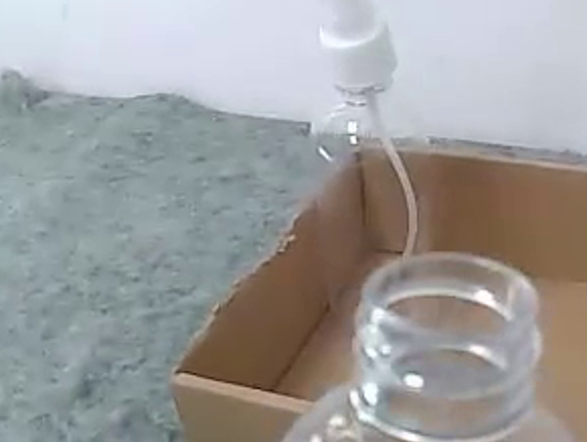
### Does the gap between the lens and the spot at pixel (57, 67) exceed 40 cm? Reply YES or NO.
YES

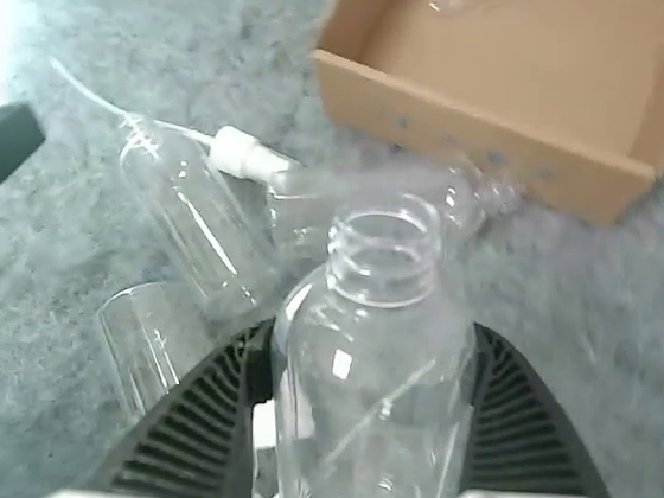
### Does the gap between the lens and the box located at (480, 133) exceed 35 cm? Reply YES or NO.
NO

